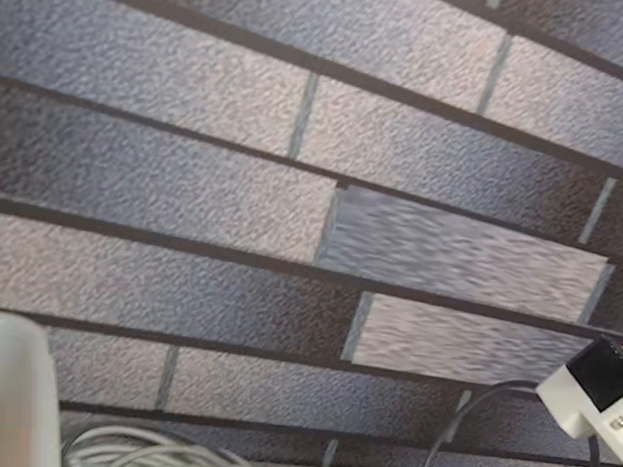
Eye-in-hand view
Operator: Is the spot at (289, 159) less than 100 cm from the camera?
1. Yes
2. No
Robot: 1. Yes
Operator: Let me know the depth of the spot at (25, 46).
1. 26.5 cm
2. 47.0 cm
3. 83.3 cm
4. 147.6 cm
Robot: 2. 47.0 cm
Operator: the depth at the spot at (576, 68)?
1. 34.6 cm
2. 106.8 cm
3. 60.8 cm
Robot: 3. 60.8 cm
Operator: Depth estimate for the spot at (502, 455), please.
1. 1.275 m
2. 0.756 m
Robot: 2. 0.756 m
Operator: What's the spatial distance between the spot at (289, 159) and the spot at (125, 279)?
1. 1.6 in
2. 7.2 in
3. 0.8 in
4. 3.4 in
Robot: 2. 7.2 in
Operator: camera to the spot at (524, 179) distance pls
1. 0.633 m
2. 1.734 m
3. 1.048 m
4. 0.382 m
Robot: 1. 0.633 m
